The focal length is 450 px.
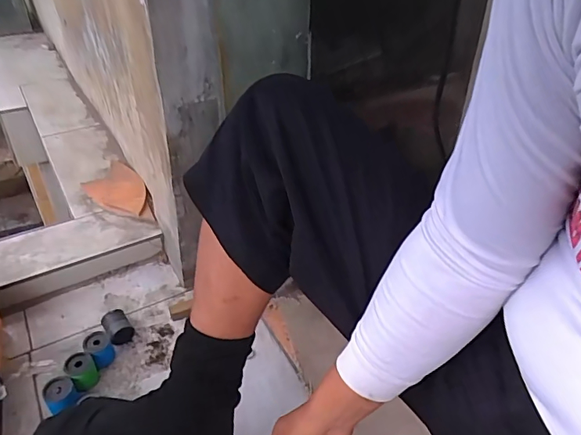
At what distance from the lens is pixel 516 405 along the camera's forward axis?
0.385 metres

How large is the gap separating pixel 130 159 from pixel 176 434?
0.724m

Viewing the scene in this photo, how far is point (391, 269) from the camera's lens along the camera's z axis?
45.5cm

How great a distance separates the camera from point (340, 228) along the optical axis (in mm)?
814

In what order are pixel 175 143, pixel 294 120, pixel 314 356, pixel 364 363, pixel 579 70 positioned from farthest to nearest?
pixel 314 356
pixel 175 143
pixel 294 120
pixel 364 363
pixel 579 70

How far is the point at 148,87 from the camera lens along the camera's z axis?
0.697 m

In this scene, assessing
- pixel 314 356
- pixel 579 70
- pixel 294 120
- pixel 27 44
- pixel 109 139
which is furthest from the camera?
pixel 27 44

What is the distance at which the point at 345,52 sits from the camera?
75.4cm

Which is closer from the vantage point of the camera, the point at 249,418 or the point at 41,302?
the point at 249,418

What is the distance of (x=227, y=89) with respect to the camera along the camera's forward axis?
0.604m

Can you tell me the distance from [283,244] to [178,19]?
347 mm

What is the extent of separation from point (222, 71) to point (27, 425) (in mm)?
620

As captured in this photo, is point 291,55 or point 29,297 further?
point 29,297

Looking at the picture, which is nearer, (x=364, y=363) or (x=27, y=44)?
(x=364, y=363)

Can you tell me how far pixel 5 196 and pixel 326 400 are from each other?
2.100m

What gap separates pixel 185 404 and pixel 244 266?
22.5 centimetres

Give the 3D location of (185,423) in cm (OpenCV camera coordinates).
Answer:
(-14.4, 28.4, 61.7)

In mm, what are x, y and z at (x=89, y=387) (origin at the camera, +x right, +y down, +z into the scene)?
(-334, 283, 745)

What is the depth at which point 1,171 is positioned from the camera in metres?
2.000

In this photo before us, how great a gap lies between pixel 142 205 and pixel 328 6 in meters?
0.611

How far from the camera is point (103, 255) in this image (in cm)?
92.8

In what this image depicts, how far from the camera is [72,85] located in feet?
5.030

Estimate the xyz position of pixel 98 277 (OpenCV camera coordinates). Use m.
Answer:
(-0.402, 0.125, 0.938)
